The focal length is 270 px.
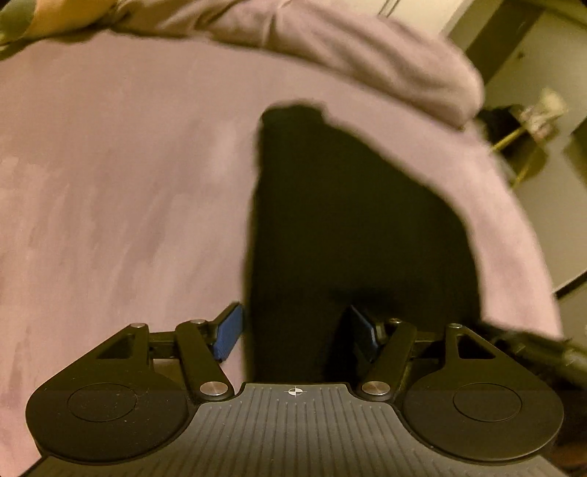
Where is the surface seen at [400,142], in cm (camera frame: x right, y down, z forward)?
(16.7, -15.7, 38.7)

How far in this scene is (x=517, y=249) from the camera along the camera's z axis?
0.378 metres

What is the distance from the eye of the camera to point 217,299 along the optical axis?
157 mm

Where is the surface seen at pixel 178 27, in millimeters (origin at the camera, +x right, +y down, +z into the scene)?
(-200, -371, 332)

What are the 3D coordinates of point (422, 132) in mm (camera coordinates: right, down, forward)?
(249, -214, 461)

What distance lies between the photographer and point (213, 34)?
0.374 meters

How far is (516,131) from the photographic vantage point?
1.386 meters

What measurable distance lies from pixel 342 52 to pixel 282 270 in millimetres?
496

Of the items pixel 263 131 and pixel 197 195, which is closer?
pixel 197 195

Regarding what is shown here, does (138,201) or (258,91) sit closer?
(138,201)

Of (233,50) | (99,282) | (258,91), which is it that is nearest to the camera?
(99,282)

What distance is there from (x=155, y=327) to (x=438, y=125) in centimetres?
66.5

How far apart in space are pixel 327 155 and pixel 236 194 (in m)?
0.089

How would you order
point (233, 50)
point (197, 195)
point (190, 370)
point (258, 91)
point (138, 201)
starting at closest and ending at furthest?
point (190, 370) → point (138, 201) → point (197, 195) → point (258, 91) → point (233, 50)

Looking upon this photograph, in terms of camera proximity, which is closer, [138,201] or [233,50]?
[138,201]

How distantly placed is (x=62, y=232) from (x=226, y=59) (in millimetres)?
358

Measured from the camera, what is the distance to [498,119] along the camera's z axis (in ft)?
5.256

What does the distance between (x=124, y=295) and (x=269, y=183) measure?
133 mm

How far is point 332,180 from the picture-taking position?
0.216 metres

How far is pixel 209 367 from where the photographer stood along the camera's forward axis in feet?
0.229

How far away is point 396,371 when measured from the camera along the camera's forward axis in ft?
0.220

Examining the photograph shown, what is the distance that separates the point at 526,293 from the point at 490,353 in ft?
1.262

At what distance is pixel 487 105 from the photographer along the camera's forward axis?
2079mm
